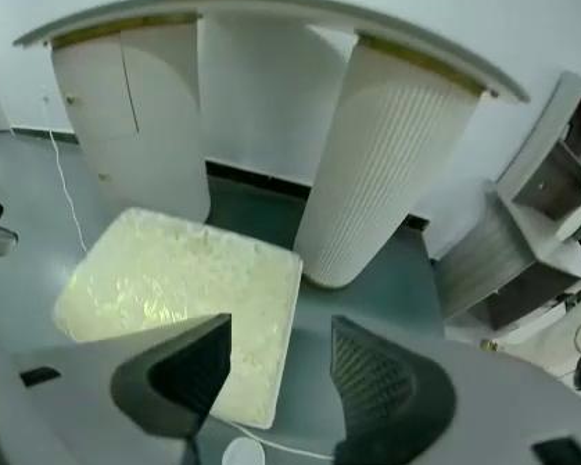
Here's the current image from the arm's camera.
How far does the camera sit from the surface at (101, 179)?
17.8 in
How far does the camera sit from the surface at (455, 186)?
32.7 in
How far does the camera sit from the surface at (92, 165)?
16.6 in
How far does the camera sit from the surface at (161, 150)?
18.3 in
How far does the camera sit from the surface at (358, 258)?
24.4 in
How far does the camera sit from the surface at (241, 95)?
28.5 in
